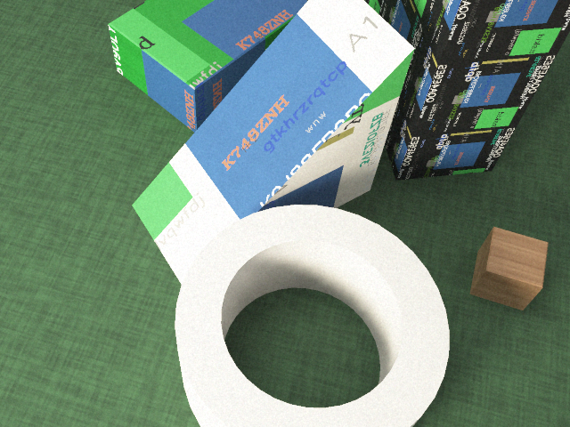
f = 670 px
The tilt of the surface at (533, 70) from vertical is 0°.
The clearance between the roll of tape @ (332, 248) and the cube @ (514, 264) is 3.7 centimeters.
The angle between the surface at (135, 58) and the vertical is 0°.
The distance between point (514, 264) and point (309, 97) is 12.6 centimeters.
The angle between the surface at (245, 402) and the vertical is 90°.
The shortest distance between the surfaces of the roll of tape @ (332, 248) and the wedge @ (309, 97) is 0.5 centimeters.
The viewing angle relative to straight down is 33°.
